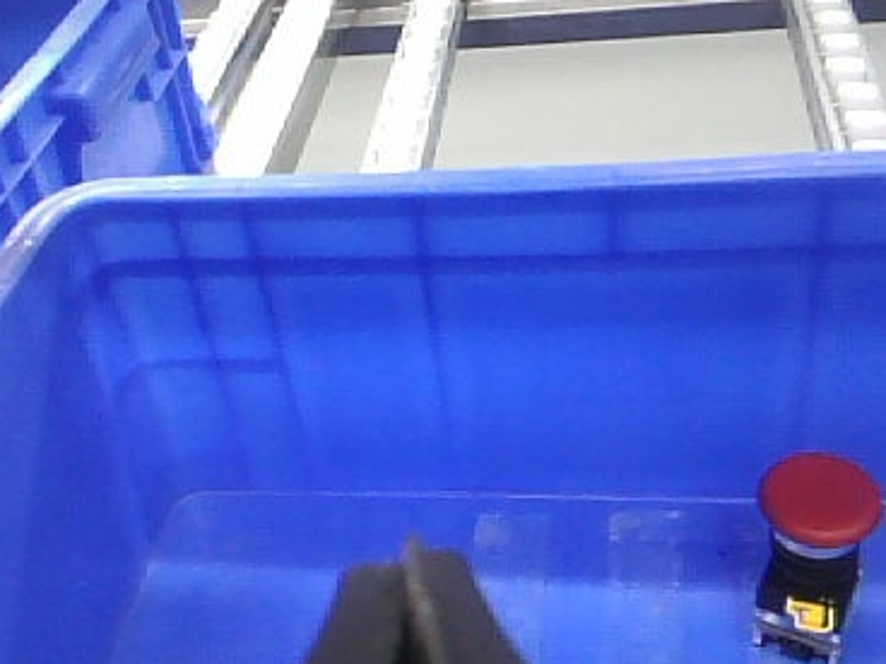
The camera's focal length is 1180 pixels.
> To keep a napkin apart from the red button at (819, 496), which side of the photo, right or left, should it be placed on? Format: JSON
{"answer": "left"}
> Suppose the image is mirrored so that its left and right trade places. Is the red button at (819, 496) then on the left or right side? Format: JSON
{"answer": "left"}
